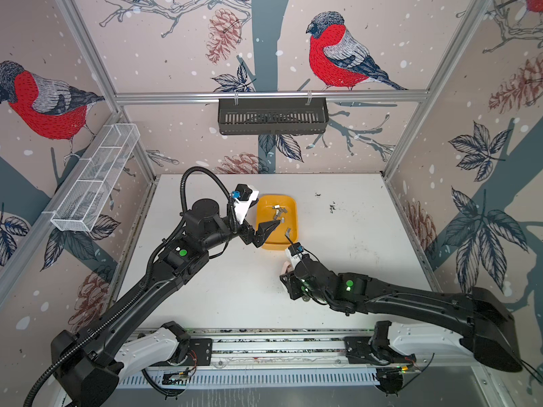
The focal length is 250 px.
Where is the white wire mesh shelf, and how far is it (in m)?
(116, 140), 0.929 m
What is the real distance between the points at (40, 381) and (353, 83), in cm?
113.1
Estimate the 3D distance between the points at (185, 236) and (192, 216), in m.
0.074
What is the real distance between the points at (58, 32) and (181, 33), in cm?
34.8
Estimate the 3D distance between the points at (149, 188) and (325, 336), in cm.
102.4
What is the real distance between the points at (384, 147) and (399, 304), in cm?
85.3
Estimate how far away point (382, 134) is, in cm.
108.7
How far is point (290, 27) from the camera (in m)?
0.802
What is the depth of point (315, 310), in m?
0.832
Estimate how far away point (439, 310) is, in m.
0.455
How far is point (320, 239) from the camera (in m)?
1.004
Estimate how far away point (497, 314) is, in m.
0.438
